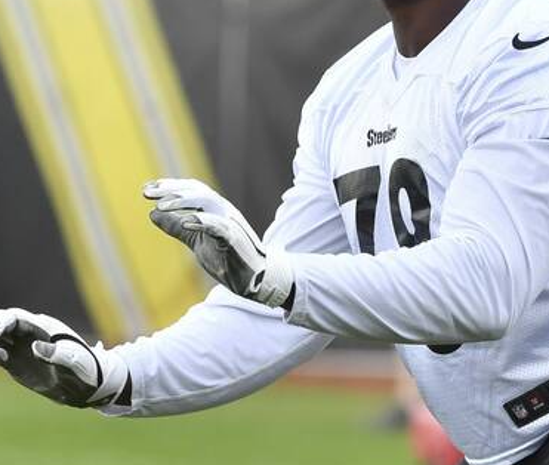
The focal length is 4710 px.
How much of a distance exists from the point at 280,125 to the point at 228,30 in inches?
33.7

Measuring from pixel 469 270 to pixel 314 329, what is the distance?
0.92 feet

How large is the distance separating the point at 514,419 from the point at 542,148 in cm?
78

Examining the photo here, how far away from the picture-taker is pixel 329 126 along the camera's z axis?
9.37 m

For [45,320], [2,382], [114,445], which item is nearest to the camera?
[45,320]

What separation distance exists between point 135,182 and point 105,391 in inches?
857

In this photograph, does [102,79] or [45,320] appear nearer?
[45,320]

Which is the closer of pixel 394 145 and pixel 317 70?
pixel 394 145

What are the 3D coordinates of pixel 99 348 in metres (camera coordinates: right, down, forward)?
(-0.33, 0.22, 8.91)

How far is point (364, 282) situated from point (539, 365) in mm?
913

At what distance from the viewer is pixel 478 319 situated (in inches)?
313

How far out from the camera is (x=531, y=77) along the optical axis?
8.37 m

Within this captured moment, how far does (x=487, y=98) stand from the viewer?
8.42 meters

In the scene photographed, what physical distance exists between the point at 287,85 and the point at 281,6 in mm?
512

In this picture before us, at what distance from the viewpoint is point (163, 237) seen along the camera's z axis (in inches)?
1205

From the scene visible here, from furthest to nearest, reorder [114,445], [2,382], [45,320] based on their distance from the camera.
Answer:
[2,382], [114,445], [45,320]

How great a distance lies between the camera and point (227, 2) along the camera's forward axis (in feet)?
99.9

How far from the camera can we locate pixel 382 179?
8857 millimetres

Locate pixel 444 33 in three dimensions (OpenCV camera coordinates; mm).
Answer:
(321, -376, 8884)

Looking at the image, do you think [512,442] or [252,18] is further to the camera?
[252,18]

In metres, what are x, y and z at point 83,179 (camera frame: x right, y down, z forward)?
(-1.26, -0.35, 31.08)

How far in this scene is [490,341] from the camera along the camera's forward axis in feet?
27.6

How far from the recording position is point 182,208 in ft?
25.3
